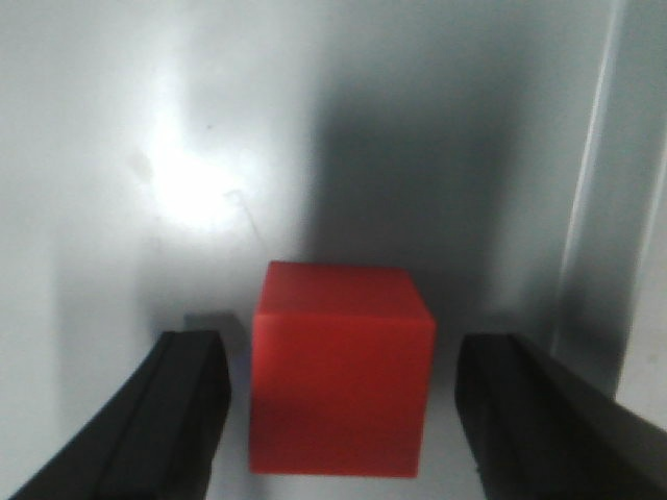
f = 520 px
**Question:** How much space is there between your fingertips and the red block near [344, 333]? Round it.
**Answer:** roughly 0.03 m

